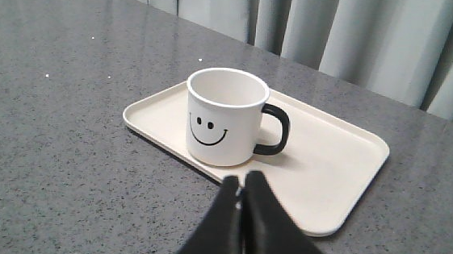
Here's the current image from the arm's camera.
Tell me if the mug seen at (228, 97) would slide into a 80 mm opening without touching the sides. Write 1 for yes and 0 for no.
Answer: 0
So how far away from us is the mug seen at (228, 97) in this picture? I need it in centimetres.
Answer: 49.5 cm
